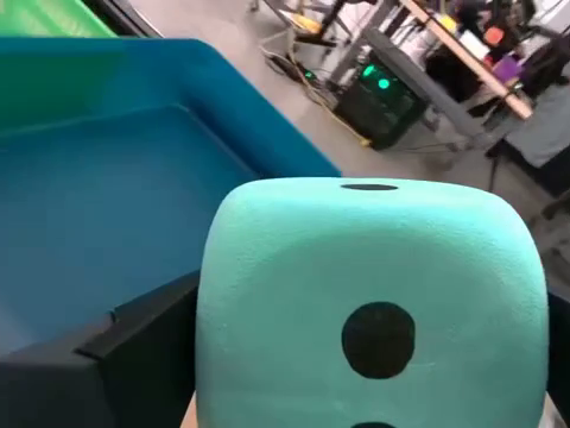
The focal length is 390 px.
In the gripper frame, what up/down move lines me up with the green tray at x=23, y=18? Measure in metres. Go 0.094 metres up.
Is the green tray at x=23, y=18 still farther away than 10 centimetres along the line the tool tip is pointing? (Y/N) Y
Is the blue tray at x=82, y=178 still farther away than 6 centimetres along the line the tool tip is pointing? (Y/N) Y
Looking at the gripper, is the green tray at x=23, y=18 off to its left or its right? For the green tray at x=23, y=18, it's left.
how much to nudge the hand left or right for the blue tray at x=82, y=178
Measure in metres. About 0.181 metres to the left, I think.
